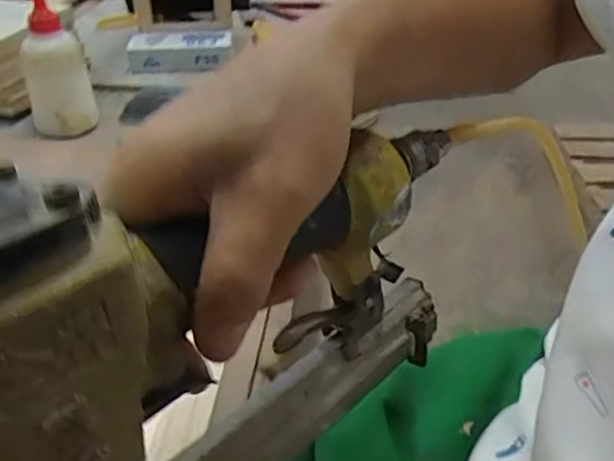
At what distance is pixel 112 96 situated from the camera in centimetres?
72.0

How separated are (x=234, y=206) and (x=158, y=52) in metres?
0.612

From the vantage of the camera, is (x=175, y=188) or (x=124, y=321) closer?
(x=124, y=321)

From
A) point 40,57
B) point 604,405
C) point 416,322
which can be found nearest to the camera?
point 604,405

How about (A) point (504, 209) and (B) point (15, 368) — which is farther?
(A) point (504, 209)

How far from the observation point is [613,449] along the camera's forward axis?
22.2 centimetres

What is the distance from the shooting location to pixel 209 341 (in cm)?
18.8

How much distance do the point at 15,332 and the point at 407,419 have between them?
0.258 m

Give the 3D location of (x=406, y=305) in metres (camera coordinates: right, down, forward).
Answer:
(0.051, 0.039, 0.313)

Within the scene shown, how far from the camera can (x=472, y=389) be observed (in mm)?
370

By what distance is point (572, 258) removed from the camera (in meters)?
1.573

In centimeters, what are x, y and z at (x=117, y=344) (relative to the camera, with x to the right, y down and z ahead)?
(-4.9, 2.9, 15.3)

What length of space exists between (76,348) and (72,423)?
0.063 feet

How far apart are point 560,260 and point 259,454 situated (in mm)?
1482

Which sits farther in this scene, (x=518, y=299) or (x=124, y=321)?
(x=518, y=299)

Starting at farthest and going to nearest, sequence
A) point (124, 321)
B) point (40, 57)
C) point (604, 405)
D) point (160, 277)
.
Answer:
1. point (40, 57)
2. point (604, 405)
3. point (160, 277)
4. point (124, 321)

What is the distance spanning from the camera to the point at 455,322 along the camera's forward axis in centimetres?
149.9

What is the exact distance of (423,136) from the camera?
0.300 m

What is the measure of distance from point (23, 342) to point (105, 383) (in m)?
0.027

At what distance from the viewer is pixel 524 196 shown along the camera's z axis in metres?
1.475

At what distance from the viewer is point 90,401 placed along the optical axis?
0.489 feet

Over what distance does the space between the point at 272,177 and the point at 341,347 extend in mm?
123

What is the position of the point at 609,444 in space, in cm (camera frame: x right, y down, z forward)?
(10.9, 7.7, 22.3)
